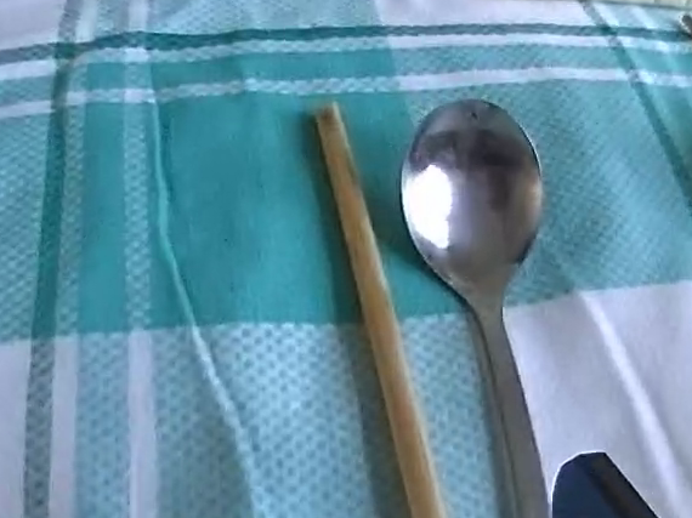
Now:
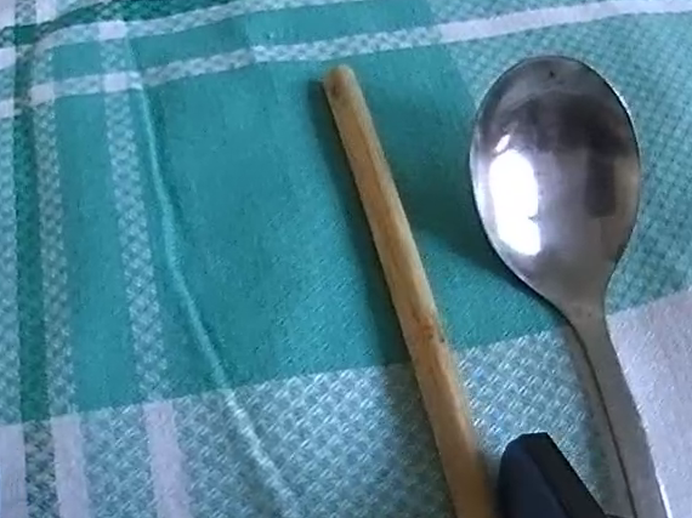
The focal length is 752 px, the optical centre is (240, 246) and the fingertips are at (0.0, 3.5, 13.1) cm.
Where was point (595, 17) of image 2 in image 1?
[531, 79]
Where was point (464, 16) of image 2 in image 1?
[420, 71]
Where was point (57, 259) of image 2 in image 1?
[74, 221]
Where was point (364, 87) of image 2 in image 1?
[344, 120]
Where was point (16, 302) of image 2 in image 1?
[38, 250]
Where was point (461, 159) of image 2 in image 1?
[397, 174]
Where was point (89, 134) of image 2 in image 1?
[109, 131]
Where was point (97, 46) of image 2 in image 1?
[123, 66]
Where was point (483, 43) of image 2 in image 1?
[433, 93]
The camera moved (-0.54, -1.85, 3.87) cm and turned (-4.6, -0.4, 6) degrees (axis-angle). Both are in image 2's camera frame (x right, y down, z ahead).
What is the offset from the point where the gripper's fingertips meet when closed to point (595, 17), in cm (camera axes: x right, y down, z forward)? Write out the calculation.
Match in image 1: (531, 79)
Lens distortion: too large to triangulate
Depth by eye ≈ 16.3 cm
Right of the camera ≈ 8.7 cm
Down from the camera ≈ -5.6 cm
Offset = (right, down, depth) - fingertips = (8.7, -5.6, 16.3) - (0.0, 3.5, 13.1) = (8.7, -9.1, 3.2) cm
If I closed now, would that point be between the fingertips? no
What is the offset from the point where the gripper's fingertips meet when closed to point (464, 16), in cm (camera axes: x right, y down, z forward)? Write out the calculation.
Match in image 1: (420, 71)
Lens distortion: too large to triangulate
Depth by eye ≈ 16.5 cm
Right of the camera ≈ 5.3 cm
Down from the camera ≈ -5.4 cm
Offset = (right, down, depth) - fingertips = (5.3, -5.4, 16.5) - (0.0, 3.5, 13.1) = (5.3, -8.9, 3.4) cm
If I closed now, would that point be between the fingertips? no
